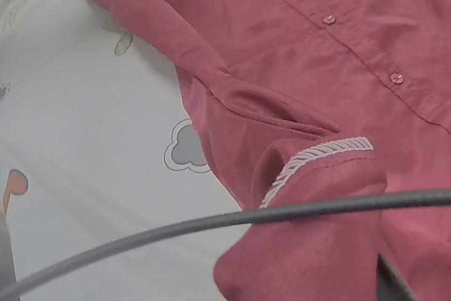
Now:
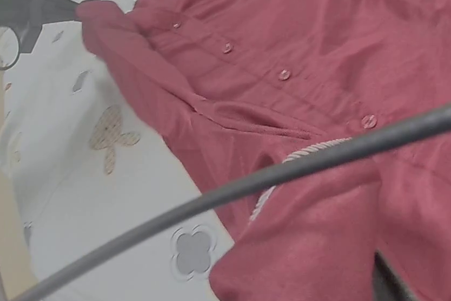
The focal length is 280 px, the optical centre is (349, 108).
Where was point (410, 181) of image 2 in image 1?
[425, 135]
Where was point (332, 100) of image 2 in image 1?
[369, 51]
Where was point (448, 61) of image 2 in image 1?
out of view
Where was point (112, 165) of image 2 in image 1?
[124, 48]
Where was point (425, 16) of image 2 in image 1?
out of view
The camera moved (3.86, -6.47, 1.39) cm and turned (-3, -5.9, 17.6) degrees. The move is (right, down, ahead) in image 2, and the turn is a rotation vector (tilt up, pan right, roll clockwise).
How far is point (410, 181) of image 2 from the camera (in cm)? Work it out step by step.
In image 1: (425, 135)
Lens distortion: small
Without the rotation = (425, 135) rotated by (3, 5.9, -17.6) degrees = (459, 92)
Shift in y = 92 - 181 = -89 px
Pixels from centre = 92 - 108 = -16 px
Depth = (focal length × move down - pixels from centre × move ahead) / shift = (280 × (-6.47) - (-16) × 1.39) / (-89) = (-1811.6 - (-22.24)) / (-89) = -1789.36 / (-89) = 20.1 cm
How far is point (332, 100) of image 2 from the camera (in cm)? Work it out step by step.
In image 1: (369, 51)
Lens distortion: small
Without the rotation = (369, 51) rotated by (3, 5.9, -17.6) degrees = (377, 27)
Shift in y = 27 - 100 = -73 px
Pixels from centre = 27 - 108 = -81 px
Depth = (focal length × move down - pixels from centre × move ahead) / shift = (280 × (-6.47) - (-81) × 1.39) / (-73) = (-1811.6 - (-112.59)) / (-73) = -1699.01 / (-73) = 23.3 cm
